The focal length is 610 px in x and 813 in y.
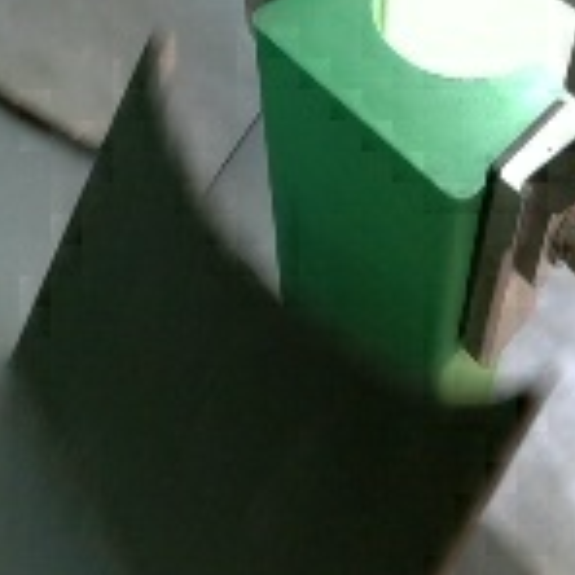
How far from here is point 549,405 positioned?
347 millimetres

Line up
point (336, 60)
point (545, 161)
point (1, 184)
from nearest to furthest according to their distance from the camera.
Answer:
point (545, 161) < point (336, 60) < point (1, 184)

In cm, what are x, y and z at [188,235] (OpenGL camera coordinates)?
(-2.2, 0.9, -14.1)

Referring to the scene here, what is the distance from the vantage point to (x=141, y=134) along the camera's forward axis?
0.514ft

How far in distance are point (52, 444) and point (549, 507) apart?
0.851ft

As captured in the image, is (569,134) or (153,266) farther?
(153,266)

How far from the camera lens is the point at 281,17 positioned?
0.429 feet

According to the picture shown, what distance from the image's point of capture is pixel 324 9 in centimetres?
13.1

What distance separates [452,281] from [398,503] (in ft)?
0.108

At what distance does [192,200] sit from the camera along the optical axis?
0.142 meters

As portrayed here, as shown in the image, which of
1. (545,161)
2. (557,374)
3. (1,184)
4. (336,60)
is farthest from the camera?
(557,374)

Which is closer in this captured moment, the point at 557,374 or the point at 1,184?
the point at 1,184

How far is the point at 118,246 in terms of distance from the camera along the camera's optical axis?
155mm

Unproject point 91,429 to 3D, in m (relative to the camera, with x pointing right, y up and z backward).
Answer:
(-0.047, -0.026, -0.150)

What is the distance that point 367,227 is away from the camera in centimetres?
12.5

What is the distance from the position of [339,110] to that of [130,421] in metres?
0.072

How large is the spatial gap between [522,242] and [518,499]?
243 mm

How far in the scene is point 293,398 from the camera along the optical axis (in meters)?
0.117

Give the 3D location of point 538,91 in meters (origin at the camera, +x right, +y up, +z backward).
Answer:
(0.047, 0.028, -0.112)

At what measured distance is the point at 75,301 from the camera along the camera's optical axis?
16.2 centimetres

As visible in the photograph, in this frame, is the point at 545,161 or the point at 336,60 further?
the point at 336,60

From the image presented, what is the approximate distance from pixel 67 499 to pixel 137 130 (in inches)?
2.70

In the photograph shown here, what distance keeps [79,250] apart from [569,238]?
0.393ft
